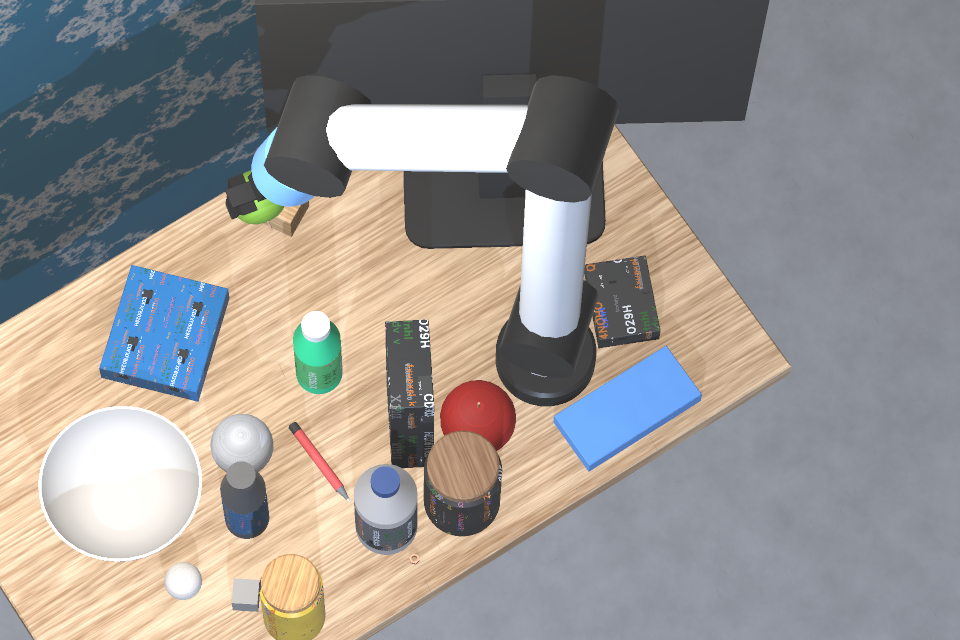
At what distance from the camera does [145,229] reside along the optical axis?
4744 mm

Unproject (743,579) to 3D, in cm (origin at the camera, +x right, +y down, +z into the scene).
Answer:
(34.6, 34.1, 480.5)

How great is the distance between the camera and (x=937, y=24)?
16.714ft

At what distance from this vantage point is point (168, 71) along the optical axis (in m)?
4.37

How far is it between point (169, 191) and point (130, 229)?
0.08 m

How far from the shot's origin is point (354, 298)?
13.048ft

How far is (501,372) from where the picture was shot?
154.27 inches

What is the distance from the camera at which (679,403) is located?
3.92m

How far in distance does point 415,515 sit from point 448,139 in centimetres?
54.4

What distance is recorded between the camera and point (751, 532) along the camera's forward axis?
190.09 inches

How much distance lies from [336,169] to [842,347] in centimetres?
157.5

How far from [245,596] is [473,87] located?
583 mm

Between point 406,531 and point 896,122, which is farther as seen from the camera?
point 896,122

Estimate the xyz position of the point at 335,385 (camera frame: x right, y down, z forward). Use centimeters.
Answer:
(-15.5, 7.0, 393.3)

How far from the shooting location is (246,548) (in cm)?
387.5

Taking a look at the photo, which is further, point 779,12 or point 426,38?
point 779,12

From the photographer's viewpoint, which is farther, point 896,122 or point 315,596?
point 896,122
